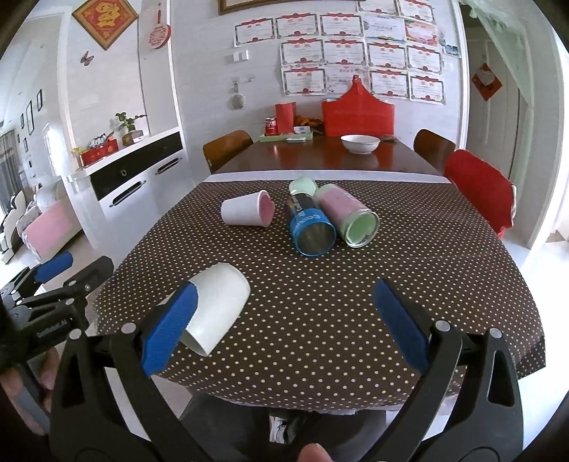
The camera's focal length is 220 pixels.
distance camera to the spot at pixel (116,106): 1.134 metres
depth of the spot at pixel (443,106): 1.044 metres
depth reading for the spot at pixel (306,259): 0.358 metres
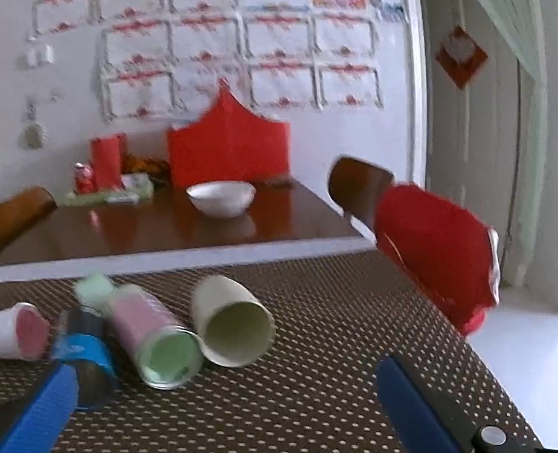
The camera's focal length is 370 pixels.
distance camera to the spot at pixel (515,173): 1.829 metres
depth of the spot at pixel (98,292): 0.455 metres
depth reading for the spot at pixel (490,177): 2.004 metres
